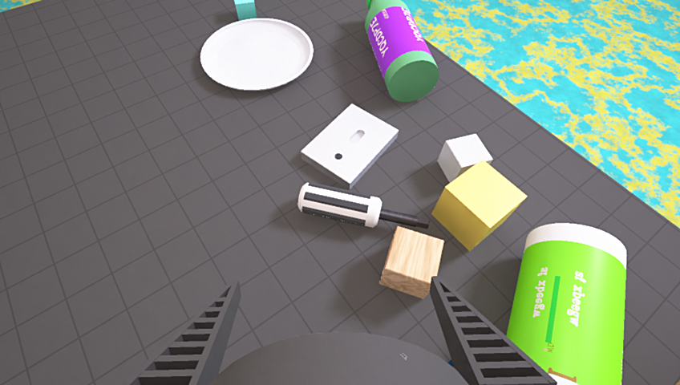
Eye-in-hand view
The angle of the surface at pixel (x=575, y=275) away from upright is 69°.
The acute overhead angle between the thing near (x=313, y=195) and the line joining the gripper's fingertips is 15°.
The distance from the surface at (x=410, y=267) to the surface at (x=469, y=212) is 0.066 m.
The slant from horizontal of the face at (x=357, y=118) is 0°.
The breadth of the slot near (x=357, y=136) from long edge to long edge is 0.009 m.
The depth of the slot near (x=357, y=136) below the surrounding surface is 0.005 m.
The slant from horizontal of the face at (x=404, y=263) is 0°.
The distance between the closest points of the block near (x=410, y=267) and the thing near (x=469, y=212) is 0.030 m.
